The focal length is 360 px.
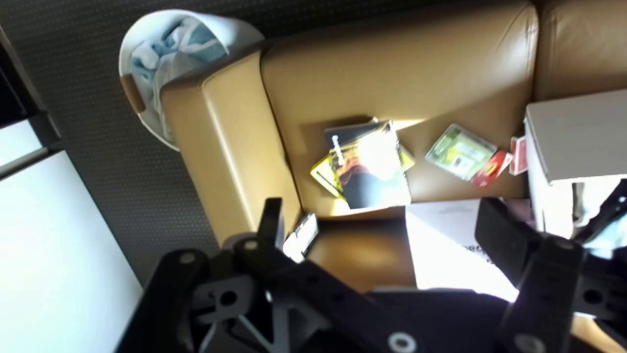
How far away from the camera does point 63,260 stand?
1547mm

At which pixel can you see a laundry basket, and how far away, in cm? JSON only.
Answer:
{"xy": [240, 36], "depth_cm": 102.2}

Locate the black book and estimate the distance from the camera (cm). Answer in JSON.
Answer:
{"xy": [370, 172], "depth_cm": 82.0}

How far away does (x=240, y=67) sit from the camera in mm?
757

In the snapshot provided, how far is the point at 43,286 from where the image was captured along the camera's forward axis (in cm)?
147.1

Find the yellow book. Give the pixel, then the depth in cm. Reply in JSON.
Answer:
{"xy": [325, 175], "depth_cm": 87.8}

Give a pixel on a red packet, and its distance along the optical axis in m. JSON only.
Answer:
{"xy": [491, 168], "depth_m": 0.789}

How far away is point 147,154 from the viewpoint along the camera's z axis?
57.76 inches

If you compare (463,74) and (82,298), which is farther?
(82,298)

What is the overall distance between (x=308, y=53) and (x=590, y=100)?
571mm

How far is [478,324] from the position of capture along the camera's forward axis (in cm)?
8.5

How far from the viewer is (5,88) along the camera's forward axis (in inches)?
55.16

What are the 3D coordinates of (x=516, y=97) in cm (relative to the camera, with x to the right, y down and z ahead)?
(40.9, -16.3, 73.4)

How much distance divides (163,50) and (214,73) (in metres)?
0.446

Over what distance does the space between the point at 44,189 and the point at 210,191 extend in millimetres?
1212

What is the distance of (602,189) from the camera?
589 millimetres

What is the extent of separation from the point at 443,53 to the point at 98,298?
1.788 meters

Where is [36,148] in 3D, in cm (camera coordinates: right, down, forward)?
(-115.8, -11.7, 148.6)

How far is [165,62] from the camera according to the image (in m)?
0.989

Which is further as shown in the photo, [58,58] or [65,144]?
[65,144]

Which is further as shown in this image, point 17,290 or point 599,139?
point 17,290
